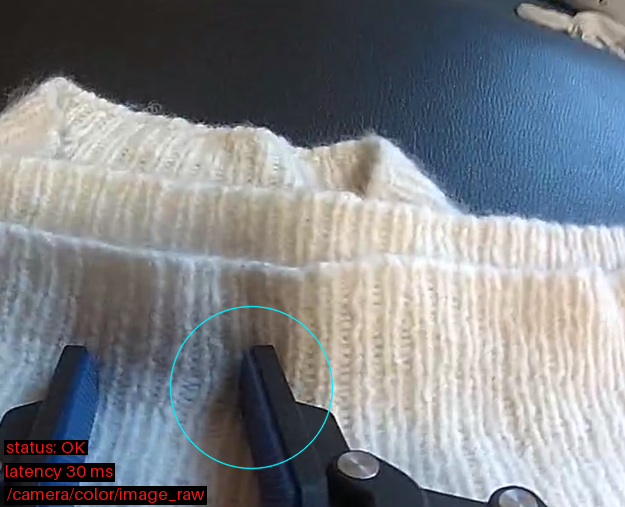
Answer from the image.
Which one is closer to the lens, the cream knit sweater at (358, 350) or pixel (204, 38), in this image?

The cream knit sweater at (358, 350)

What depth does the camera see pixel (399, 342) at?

About 12.1 cm

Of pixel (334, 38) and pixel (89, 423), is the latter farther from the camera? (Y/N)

N

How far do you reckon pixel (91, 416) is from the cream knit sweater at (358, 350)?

About 5.8 cm

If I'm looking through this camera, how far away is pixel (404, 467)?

About 10.7 cm

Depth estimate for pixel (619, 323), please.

About 13.3 cm

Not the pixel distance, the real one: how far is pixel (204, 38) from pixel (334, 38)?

About 5.1 cm

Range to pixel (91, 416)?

About 10.0 cm

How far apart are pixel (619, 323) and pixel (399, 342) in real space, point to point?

About 6.7 cm

